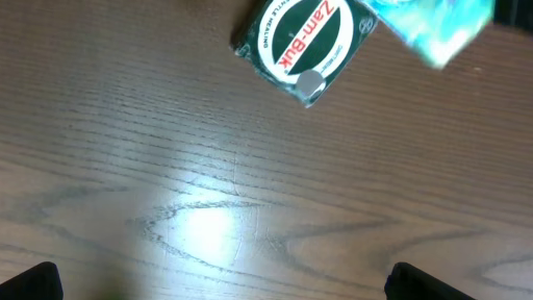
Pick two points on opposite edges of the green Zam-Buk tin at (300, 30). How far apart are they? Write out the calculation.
True size ≈ 6.0 cm
Endpoints: (265, 2), (344, 64)
Size in the image = √((344 - 265)² + (64 - 2)²) = 100 px
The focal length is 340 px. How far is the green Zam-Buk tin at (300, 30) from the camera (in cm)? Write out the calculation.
Depth = focal length · true size / size in the image = 340 · 6.0 / 100 = 20.4 cm
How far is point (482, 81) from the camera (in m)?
0.23
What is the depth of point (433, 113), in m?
0.24
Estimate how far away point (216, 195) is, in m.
0.27
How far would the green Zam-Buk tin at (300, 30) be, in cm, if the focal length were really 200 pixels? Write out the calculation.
Depth = focal length · true size / size in the image = 200 · 6.0 / 100 = 12.0 cm
